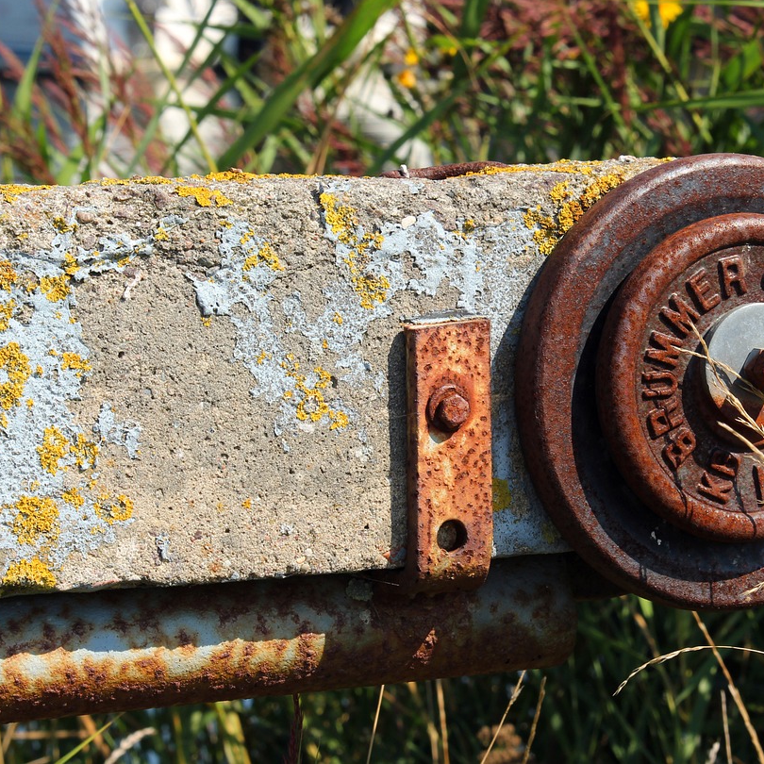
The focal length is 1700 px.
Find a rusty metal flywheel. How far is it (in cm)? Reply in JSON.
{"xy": [719, 380], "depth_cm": 73.2}
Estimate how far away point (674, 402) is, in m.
0.74
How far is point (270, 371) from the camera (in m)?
0.71
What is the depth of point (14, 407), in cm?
68.0
